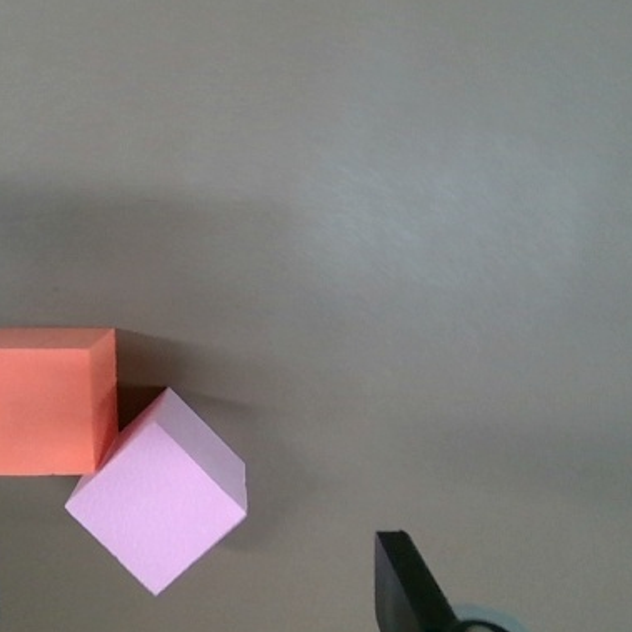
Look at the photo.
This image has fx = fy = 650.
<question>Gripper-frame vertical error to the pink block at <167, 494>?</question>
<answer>0.040 m down</answer>
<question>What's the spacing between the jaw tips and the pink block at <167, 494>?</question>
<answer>approx. 0.130 m</answer>
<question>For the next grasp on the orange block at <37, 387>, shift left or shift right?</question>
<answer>left</answer>
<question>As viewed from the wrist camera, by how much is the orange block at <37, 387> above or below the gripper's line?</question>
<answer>0.009 m up</answer>
